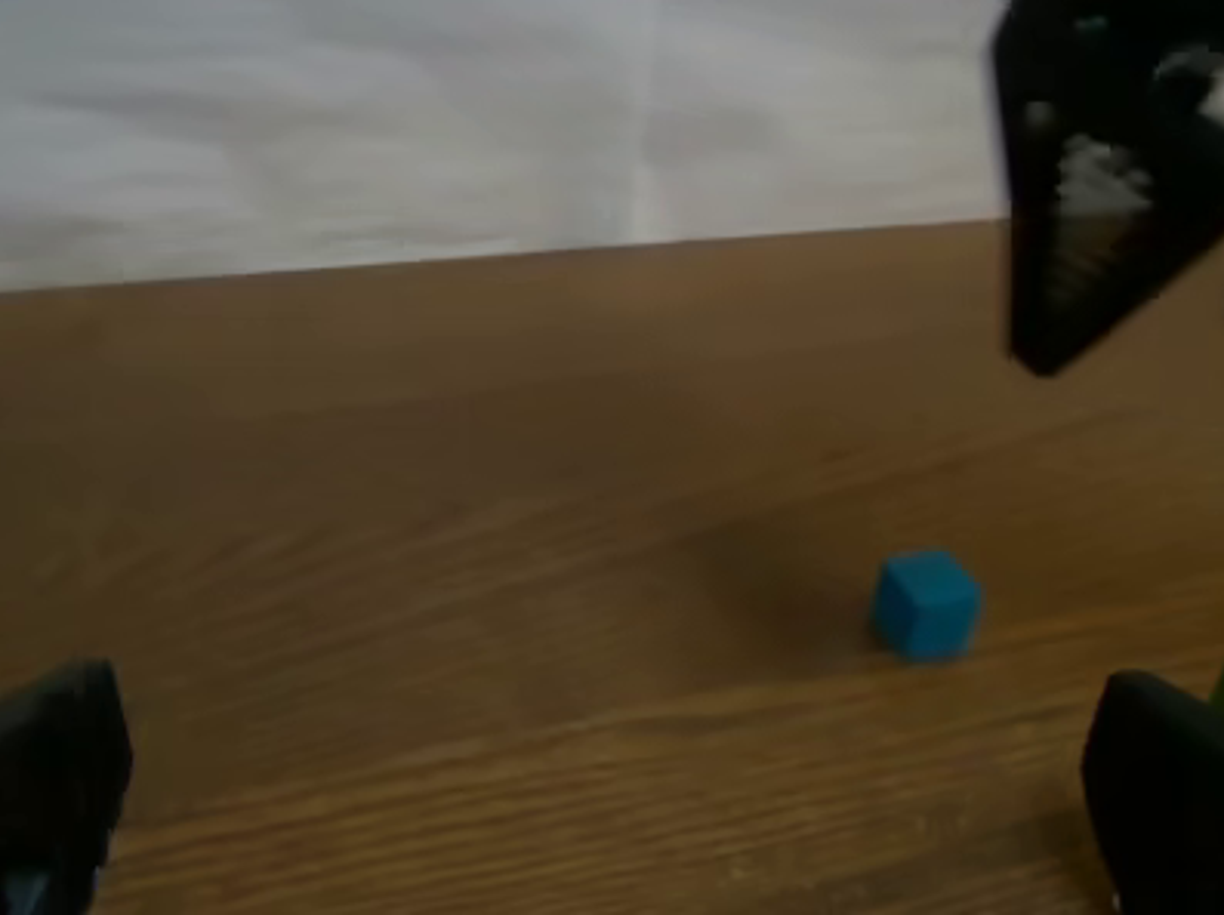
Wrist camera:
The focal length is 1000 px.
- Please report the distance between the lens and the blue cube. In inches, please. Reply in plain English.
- The distance from the camera to the blue cube is 14.0 in.
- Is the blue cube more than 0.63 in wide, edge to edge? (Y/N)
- Y.
